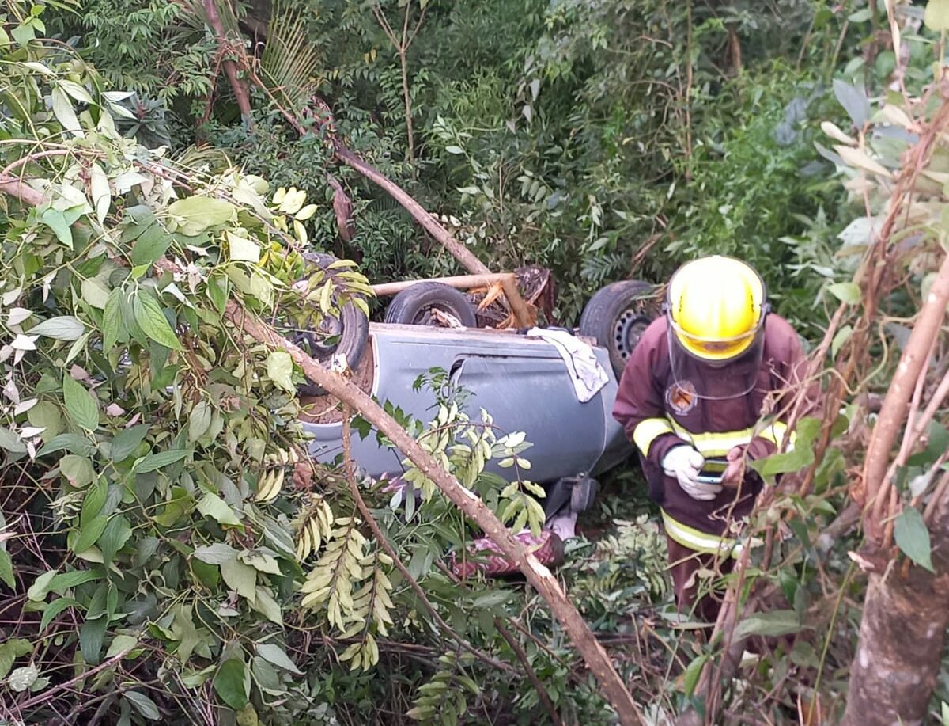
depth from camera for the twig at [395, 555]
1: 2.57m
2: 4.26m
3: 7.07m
2: 4.26m
